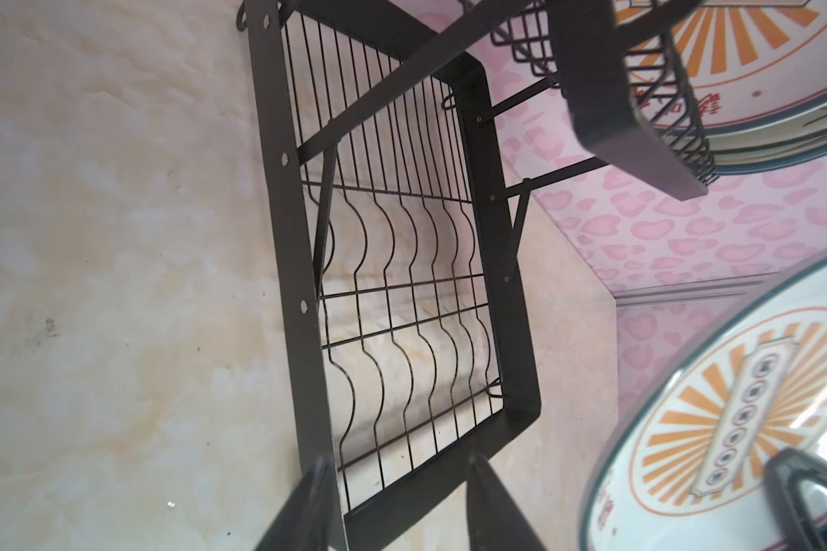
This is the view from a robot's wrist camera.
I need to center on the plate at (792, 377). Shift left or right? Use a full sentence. For alignment with the plate at (792, 377), the direction of travel is right.
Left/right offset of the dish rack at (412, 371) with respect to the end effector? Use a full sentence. The horizontal offset in the image from the tool tip to the dish rack at (412, 371) is 1.3 centimetres to the right.
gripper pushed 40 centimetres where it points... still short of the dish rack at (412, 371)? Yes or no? no
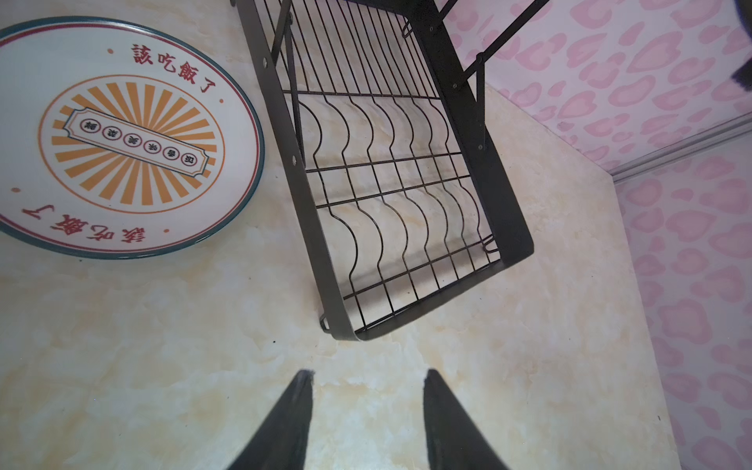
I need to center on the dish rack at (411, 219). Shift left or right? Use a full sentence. For alignment with the dish rack at (411, 219), the direction of travel is right.
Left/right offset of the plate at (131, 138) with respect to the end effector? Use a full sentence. The horizontal offset in the image from the tool tip to the plate at (131, 138) is 20.3 centimetres to the left.
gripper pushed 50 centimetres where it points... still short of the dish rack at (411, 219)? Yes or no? no
